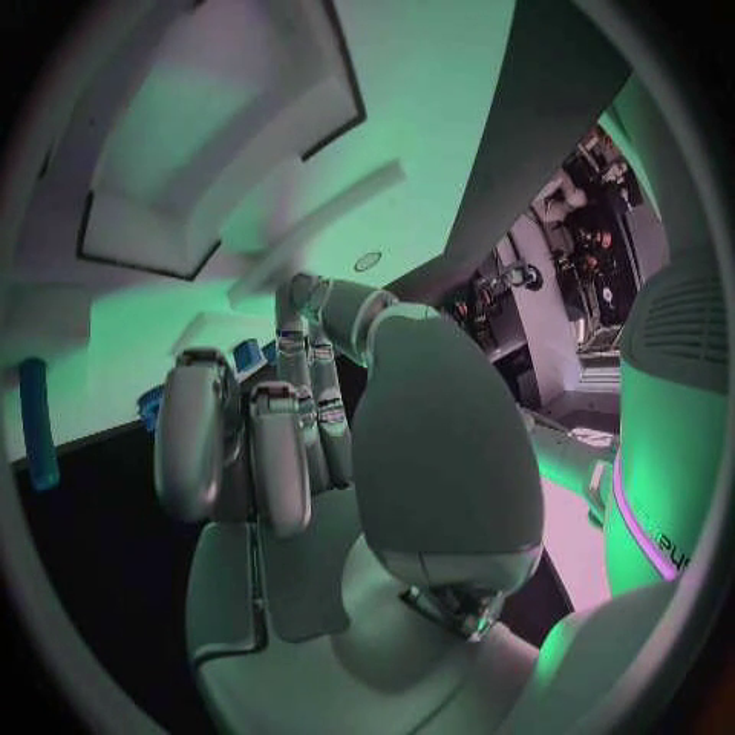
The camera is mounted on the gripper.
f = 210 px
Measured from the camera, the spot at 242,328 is 5.5 inches away.
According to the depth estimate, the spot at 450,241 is 8.0 inches from the camera.
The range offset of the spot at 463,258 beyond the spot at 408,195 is 7.6 inches.
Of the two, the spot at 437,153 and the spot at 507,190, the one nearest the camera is the spot at 437,153.
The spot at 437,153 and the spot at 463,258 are 10.1 inches apart.
